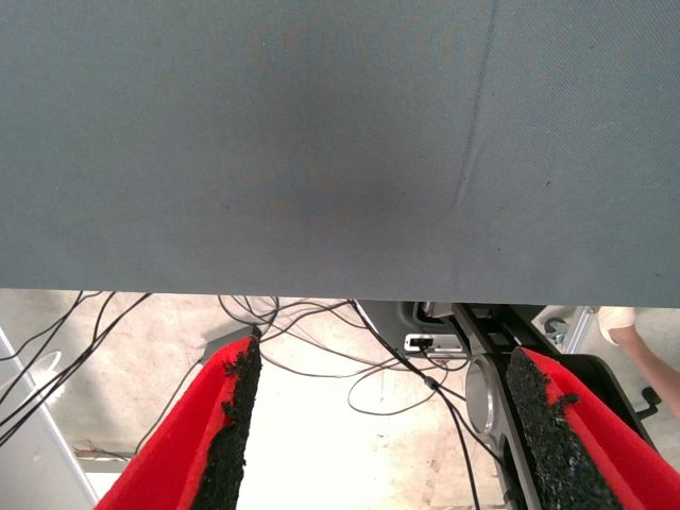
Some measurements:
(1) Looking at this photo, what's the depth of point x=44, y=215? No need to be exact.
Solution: 231 millimeters
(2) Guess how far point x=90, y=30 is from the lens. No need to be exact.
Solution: 181 millimeters
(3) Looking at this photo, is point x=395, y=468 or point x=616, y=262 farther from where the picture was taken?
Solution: Point x=395, y=468
